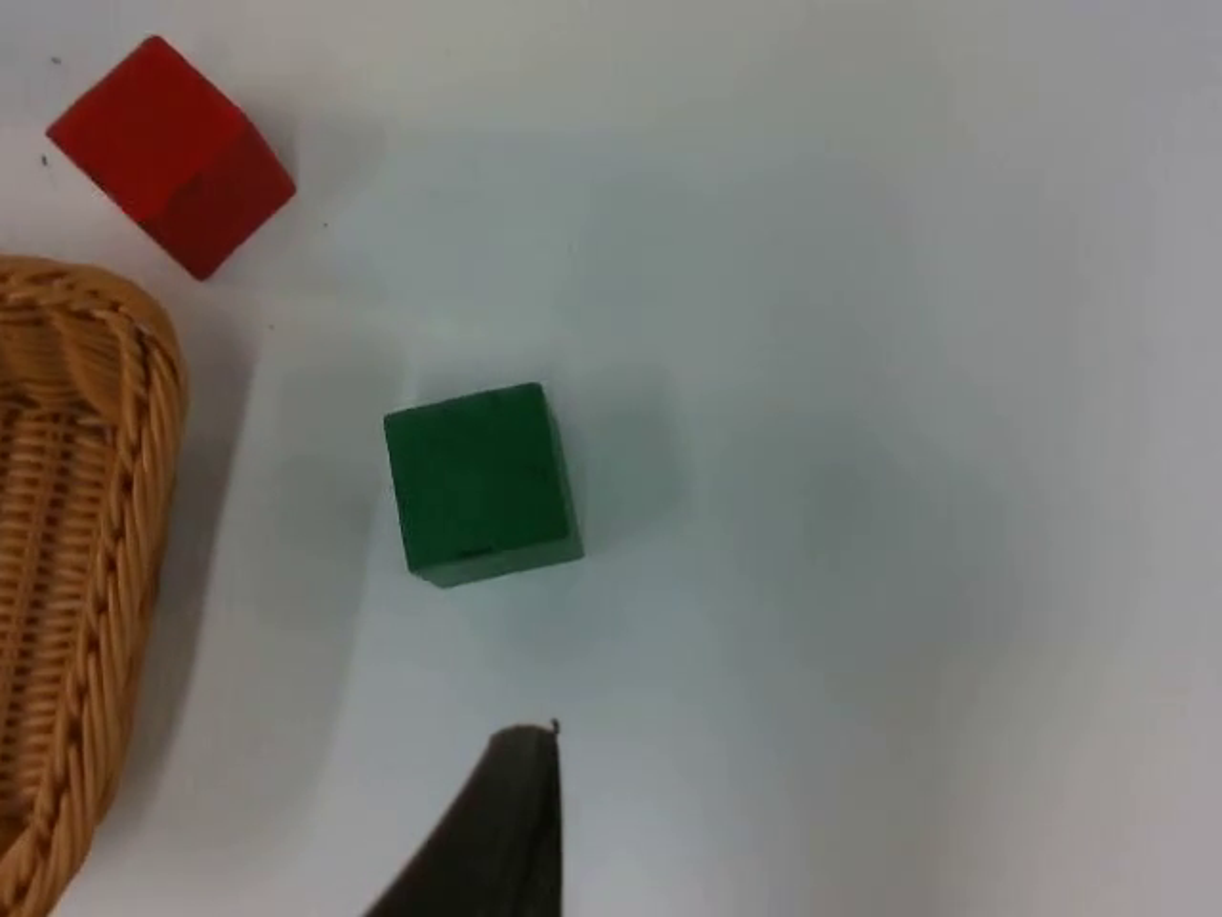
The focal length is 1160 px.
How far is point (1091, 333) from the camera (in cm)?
39.2
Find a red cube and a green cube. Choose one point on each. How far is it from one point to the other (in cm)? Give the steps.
Red cube: at (172, 153), depth ≈ 36.8 cm
Green cube: at (482, 482), depth ≈ 34.3 cm
Difference across the image ≈ 14.3 cm
Depth difference = 36.8 - 34.3 = 2.5 cm
Distance = √(difference across the image² + depth difference²) = √(14.3² + 2.5²) = 14.5 cm
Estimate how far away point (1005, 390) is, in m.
0.389
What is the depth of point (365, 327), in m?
0.407
